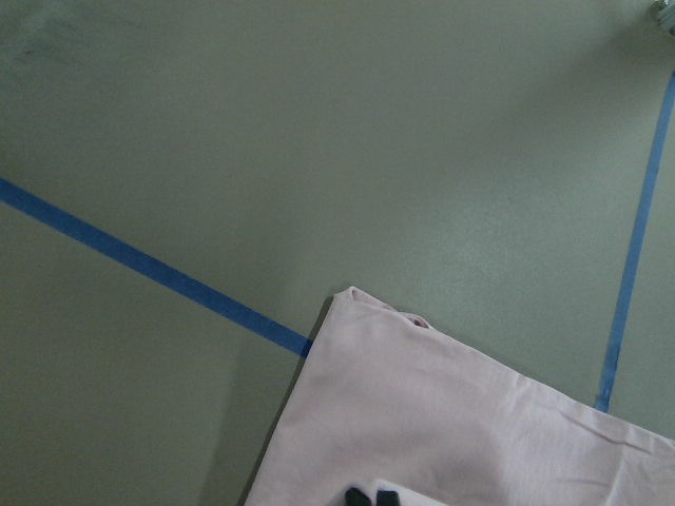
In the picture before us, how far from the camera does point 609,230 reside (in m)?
0.346

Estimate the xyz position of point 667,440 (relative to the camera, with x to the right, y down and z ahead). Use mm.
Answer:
(211, 119, 313)

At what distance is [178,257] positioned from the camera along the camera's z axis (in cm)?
26.0

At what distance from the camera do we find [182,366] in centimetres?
24.5

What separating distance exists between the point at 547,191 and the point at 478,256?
0.079m

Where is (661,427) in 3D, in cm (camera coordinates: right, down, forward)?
(20.9, 11.1, 31.5)

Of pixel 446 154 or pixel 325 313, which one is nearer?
pixel 325 313

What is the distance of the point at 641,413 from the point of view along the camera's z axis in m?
0.314

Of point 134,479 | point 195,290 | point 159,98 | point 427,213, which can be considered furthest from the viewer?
point 427,213

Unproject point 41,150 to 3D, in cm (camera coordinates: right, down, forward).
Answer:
(-15.5, -5.5, 25.6)

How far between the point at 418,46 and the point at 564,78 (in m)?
0.121

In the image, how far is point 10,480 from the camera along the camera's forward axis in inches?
8.45

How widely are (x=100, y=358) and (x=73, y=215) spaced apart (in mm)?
75

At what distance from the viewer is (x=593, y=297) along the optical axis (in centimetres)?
32.7

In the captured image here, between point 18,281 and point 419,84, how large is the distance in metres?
0.265

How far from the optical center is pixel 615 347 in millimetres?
322

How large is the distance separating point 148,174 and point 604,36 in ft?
1.222

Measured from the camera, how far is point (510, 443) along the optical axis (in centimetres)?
28.3

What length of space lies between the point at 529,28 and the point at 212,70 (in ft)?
0.809

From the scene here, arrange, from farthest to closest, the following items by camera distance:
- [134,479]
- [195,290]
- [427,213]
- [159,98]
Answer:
[427,213], [159,98], [195,290], [134,479]

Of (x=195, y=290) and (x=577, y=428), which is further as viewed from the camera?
(x=577, y=428)

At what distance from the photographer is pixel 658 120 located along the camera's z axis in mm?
390

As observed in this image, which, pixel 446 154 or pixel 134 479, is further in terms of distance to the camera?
pixel 446 154
